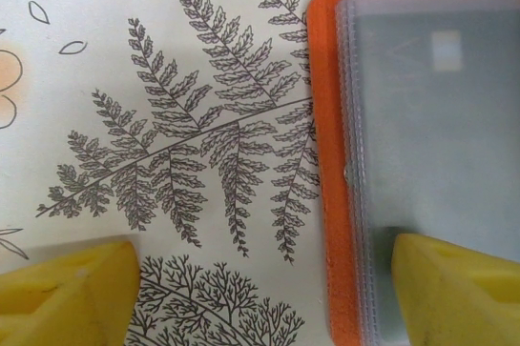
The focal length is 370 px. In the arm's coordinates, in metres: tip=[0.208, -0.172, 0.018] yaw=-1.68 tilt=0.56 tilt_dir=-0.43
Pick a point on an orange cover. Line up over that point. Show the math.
Orange cover: pixel (345, 333)
Spot straight below the gripper: (259, 249)
Offset right in the image ≈ 0.023 m
Offset up in the image ≈ -0.023 m
Image right, in the arm's axes = (cos(yaw), sin(yaw)) = (cos(-1.68), sin(-1.68)) = (-0.109, -0.994)
Image up, in the arm's axes = (-sin(yaw), cos(yaw)) = (0.994, -0.109)
Move = offset right · image right + offset up · image up = 0.023 · (-0.109, -0.994) + (-0.023) · (0.994, -0.109) = (-0.025, -0.020) m
Goal = tip + move = (0.208, -0.172) + (-0.025, -0.020) = (0.183, -0.192) m
Distance to move = √((-0.025)² + (-0.020)²) = 0.032 m
Already lined up (within 0.02 m)? 0.032 ≥ 0.02, so no
